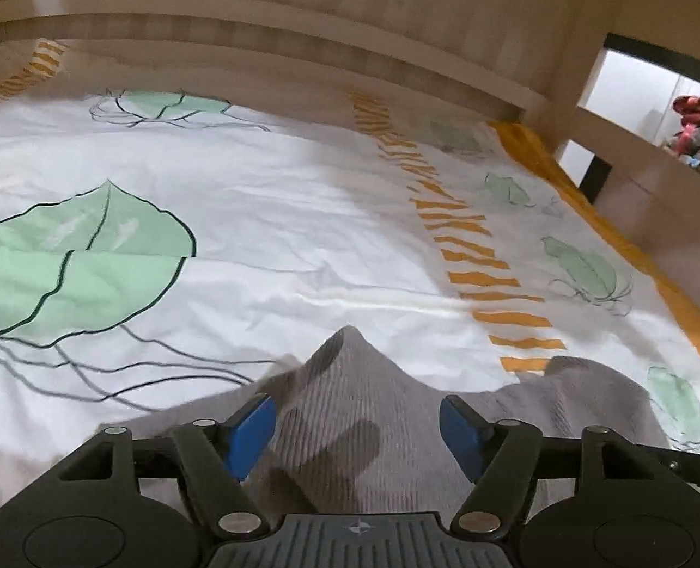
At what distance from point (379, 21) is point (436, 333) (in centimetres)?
91.6

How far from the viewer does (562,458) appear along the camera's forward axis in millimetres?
81

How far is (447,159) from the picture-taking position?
75.8cm

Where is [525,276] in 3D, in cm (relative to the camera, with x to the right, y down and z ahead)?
(21.6, -1.2, 46.5)

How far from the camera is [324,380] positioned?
0.195 metres

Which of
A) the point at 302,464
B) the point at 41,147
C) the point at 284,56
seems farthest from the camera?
the point at 284,56

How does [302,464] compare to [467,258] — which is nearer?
[302,464]

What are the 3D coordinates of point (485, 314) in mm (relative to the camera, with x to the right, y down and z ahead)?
(131, 28, 375)

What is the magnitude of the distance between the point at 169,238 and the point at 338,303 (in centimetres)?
16.7

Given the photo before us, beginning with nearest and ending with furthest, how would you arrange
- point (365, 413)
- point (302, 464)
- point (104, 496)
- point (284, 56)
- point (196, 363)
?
1. point (104, 496)
2. point (302, 464)
3. point (365, 413)
4. point (196, 363)
5. point (284, 56)

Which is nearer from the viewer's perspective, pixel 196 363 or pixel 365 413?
pixel 365 413

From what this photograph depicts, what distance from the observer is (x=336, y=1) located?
2.767ft

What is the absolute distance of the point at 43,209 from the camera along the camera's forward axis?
12.79 inches

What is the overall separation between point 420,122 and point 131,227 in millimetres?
757

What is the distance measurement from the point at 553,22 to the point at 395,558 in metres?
1.337

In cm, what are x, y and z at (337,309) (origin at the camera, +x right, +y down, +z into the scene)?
(-1.0, 2.0, 31.8)

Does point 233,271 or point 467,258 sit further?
point 467,258

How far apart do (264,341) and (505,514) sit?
225 millimetres

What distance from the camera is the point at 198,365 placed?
0.763 ft

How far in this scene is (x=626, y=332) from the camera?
438 mm

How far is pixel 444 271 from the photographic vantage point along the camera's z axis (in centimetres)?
41.8

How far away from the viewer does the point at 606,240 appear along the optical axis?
2.130 feet

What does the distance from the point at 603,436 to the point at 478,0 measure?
117.3cm
